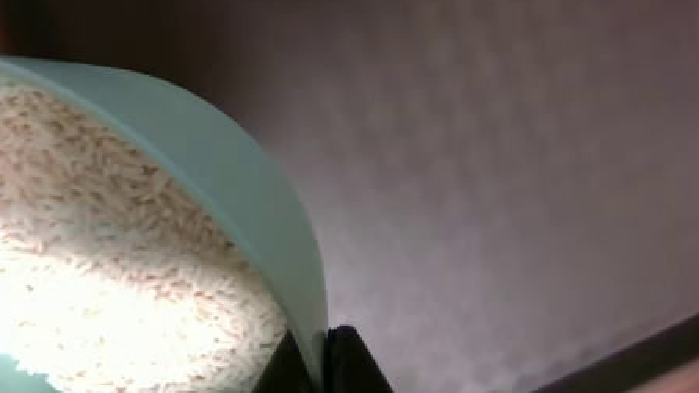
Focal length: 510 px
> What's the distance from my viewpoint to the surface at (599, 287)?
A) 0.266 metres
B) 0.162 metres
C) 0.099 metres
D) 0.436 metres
A) 0.266 metres
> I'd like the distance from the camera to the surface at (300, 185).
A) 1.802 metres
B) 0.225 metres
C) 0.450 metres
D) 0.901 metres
B) 0.225 metres
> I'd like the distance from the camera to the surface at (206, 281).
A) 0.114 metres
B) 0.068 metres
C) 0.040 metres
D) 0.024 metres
A) 0.114 metres
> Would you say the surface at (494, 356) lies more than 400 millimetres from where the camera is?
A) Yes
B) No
B) No
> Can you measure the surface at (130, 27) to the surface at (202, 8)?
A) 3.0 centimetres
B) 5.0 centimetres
A) 3.0 centimetres
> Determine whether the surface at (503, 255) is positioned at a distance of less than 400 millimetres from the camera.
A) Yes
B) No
A) Yes
